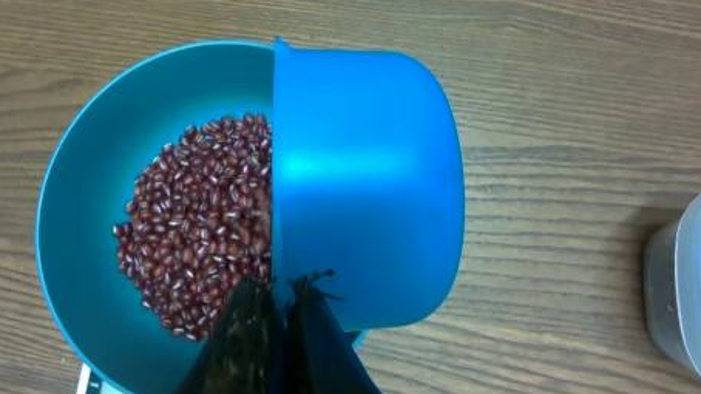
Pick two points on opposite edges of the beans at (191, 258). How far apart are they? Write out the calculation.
Real size: about 11.4 cm
Edges: (190, 339), (193, 127)
Size in pixels = sqrt((193 - 190)^2 + (339 - 127)^2) = 212 px
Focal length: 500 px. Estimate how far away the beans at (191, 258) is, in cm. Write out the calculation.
Distance = focal length * real size / size in pixels = 500 * 11.4 / 212 = 26.9 cm
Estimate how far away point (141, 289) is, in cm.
26.5
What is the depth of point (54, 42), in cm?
36.6
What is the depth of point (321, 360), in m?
0.063
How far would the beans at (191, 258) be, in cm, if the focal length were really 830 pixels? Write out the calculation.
Distance = focal length * real size / size in pixels = 830 * 11.4 / 212 = 44.6 cm
